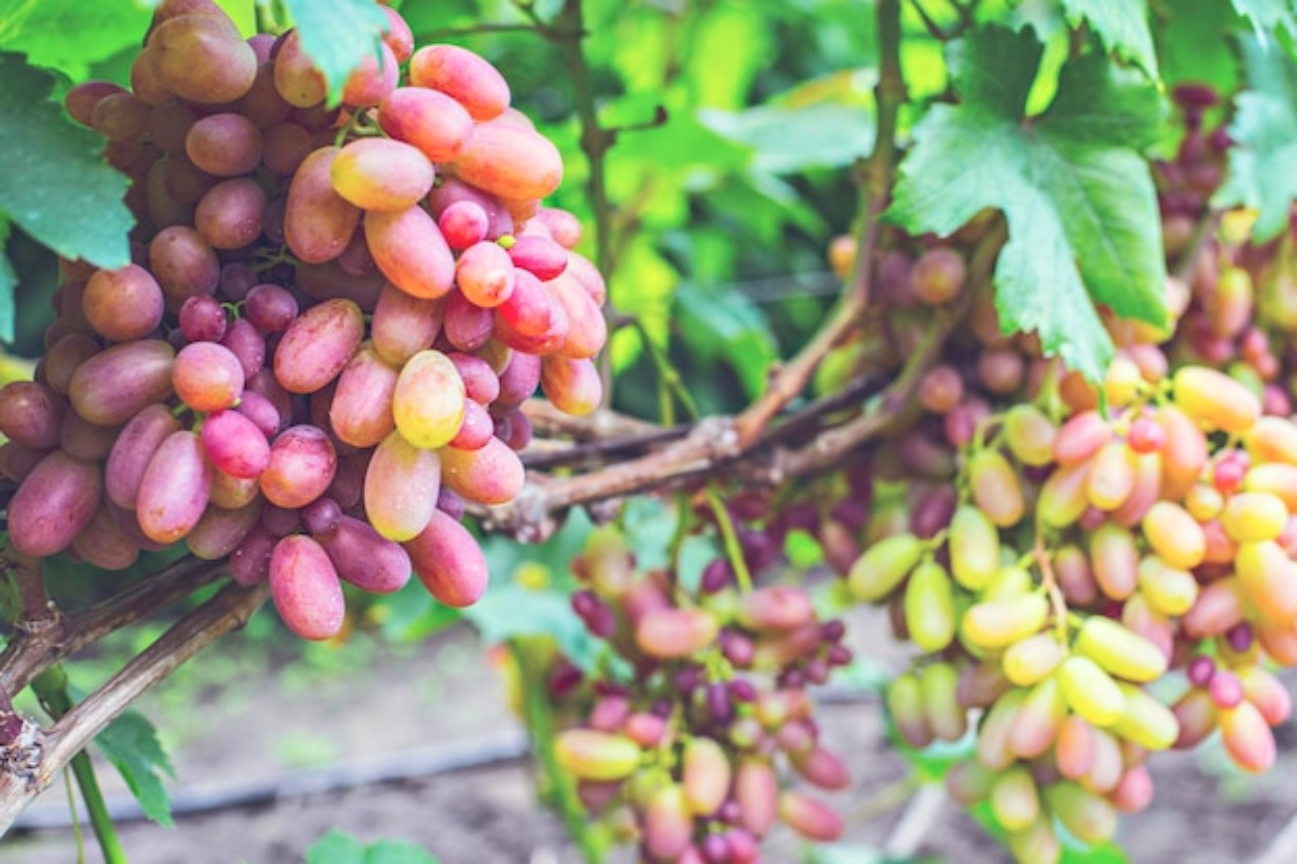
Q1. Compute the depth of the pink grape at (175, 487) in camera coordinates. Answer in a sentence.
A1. The camera sees the pink grape at (175, 487) at a depth of 48.7 centimeters.

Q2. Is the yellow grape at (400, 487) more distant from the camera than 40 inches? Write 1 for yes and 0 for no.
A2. 0

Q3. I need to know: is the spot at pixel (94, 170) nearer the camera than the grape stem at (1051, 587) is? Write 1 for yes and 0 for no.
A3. 1

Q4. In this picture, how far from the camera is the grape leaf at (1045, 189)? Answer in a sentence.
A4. Seen from the camera, the grape leaf at (1045, 189) lies at a depth of 67.2 centimeters.

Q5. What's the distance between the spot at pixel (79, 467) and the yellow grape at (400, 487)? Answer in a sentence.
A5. From the spot at pixel (79, 467) to the yellow grape at (400, 487) it is 8.5 centimeters.

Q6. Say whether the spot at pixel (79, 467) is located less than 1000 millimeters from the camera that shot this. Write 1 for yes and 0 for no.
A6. 1

